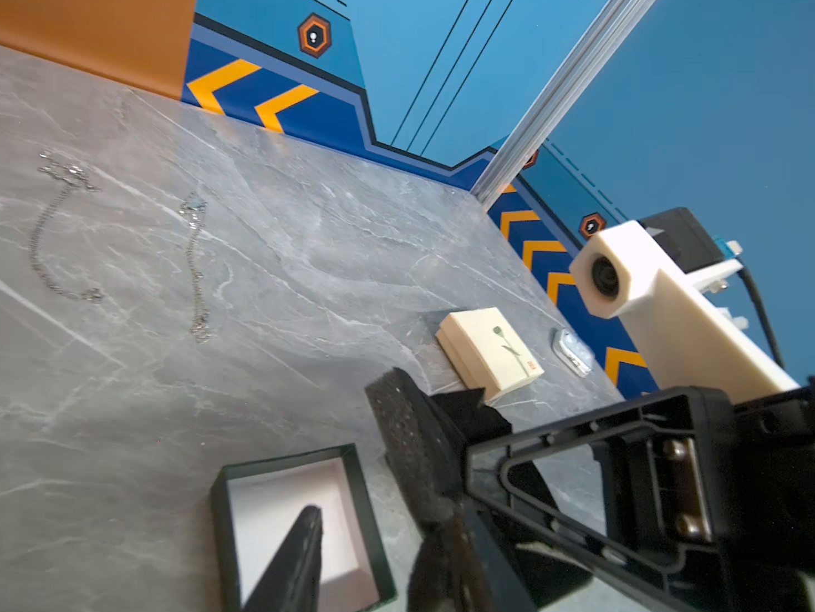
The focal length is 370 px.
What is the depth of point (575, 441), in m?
0.134
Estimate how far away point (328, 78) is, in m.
0.522
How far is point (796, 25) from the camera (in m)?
0.490
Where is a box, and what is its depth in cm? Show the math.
Position in the image: (494, 363)
Endpoints: (457, 311), (513, 389)
Size in pixels = √((513 − 457)² + (389 − 311)²) = 96 px
True size ≈ 9.0 cm
Depth = focal length × true size / size in pixels = 370 × 9.0 / 96 = 34.7 cm
